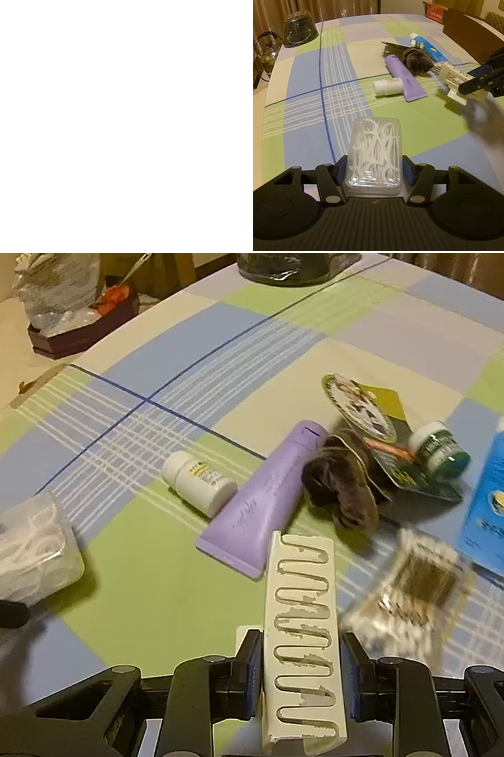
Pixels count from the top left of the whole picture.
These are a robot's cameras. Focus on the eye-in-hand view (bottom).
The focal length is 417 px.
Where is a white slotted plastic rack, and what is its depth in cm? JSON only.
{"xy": [303, 603], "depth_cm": 13.6}
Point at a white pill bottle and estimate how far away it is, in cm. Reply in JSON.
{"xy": [198, 483], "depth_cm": 23.7}
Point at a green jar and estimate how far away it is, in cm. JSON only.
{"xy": [440, 451], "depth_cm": 24.4}
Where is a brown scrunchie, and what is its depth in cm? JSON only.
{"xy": [342, 486], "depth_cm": 21.6}
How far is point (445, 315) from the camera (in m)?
0.415
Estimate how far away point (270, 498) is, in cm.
24.2
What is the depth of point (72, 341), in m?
0.781
